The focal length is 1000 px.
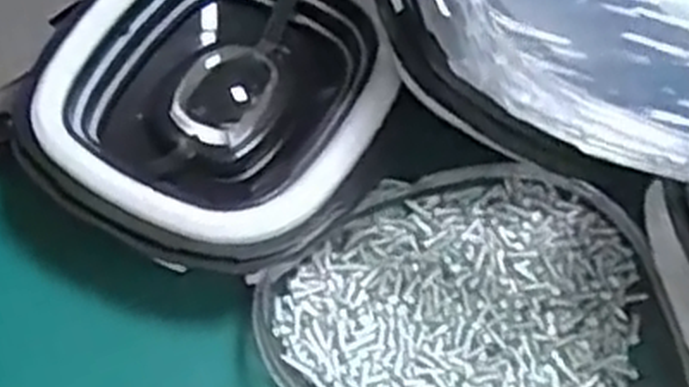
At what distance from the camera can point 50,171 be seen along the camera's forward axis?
1.103 feet

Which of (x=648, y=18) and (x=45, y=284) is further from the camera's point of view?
(x=45, y=284)

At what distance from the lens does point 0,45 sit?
0.427m

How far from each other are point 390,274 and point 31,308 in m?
0.135

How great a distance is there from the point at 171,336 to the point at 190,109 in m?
0.083

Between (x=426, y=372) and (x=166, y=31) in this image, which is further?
(x=166, y=31)

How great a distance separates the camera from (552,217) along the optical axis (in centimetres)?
37.7

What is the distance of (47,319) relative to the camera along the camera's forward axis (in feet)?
1.198

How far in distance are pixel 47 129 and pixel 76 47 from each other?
3.7 centimetres

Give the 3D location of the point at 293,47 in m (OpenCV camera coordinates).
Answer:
(-0.020, -0.057, 0.391)

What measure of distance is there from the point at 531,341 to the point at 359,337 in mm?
59

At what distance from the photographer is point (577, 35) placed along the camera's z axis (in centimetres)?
31.0

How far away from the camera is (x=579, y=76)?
302 millimetres

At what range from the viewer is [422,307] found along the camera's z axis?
1.172 ft

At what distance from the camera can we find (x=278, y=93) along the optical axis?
37.5 cm

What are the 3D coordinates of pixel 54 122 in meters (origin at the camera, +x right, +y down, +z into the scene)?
(-0.100, -0.025, 0.337)

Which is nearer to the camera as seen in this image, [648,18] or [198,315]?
[648,18]

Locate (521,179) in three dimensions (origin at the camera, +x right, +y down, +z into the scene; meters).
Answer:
(0.065, -0.005, 0.385)

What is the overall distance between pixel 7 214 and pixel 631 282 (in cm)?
23.5

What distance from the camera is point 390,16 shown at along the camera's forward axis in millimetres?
354

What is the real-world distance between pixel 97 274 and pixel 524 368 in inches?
6.20
